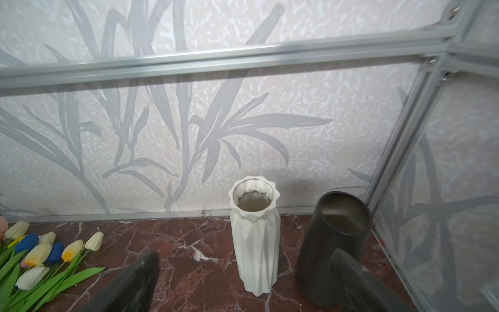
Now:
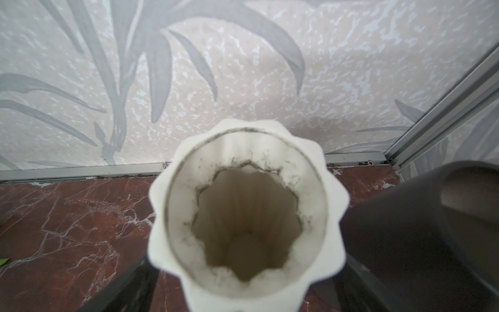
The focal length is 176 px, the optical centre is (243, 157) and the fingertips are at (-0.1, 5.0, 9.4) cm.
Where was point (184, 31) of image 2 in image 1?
[227, 139]
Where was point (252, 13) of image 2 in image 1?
[258, 132]
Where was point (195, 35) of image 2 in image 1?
[232, 140]
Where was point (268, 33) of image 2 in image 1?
[266, 139]
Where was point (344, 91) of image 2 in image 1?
[314, 164]
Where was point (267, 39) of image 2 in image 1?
[266, 141]
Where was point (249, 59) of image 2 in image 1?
[258, 149]
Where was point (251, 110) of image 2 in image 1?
[260, 175]
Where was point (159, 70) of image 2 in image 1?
[212, 155]
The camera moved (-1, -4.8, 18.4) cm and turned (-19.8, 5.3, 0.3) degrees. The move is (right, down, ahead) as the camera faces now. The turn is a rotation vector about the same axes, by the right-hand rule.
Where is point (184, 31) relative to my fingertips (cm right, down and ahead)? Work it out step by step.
Match in image 1: (227, 139)
Lens distortion: small, but non-square pixels can throw off triangulation
Depth ~ 19.4 cm
Right of the camera ~ -6.5 cm
Down from the camera ~ -13.1 cm
From the fingertips = (right, down, depth) - fingertips = (-6.5, -13.1, 19.4) - (-0.1, 5.0, 9.4) = (-6.4, -18.1, 10.0) cm
Between the fingers? no
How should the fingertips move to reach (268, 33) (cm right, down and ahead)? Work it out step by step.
Match in image 1: (266, 139)
Lens distortion: small, but non-square pixels can throw off triangulation
Depth ~ 19.9 cm
Right of the camera ~ 2.8 cm
Down from the camera ~ -13.2 cm
From the fingertips = (right, down, depth) - fingertips = (2.8, -13.2, 19.9) - (-0.1, 5.0, 9.4) = (2.9, -18.2, 10.5) cm
Between the fingers? no
